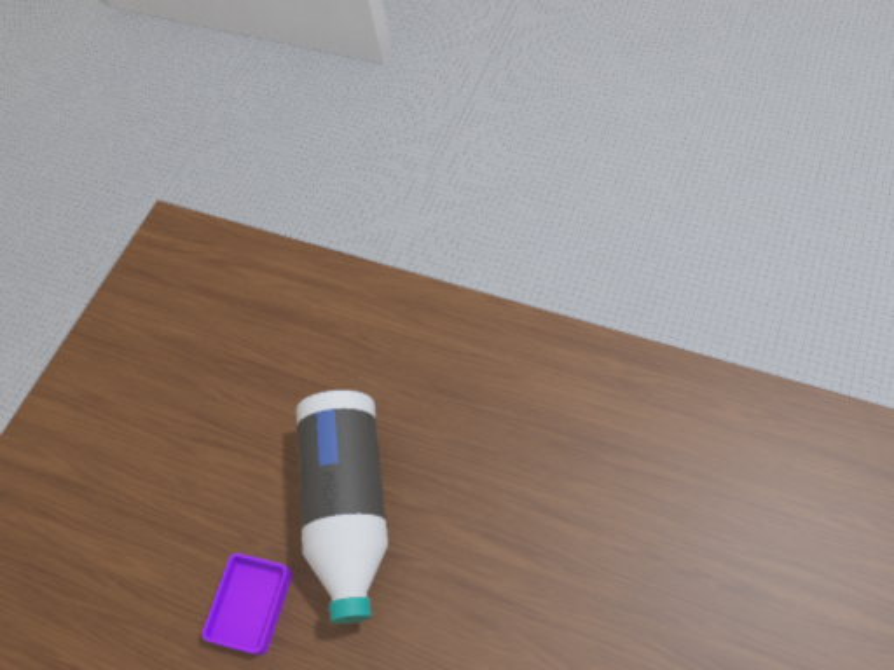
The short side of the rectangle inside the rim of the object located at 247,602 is 1.8 in.
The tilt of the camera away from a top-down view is 29°.
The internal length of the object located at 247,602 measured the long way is 2.5 in.
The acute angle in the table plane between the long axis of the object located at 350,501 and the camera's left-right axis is 82°.
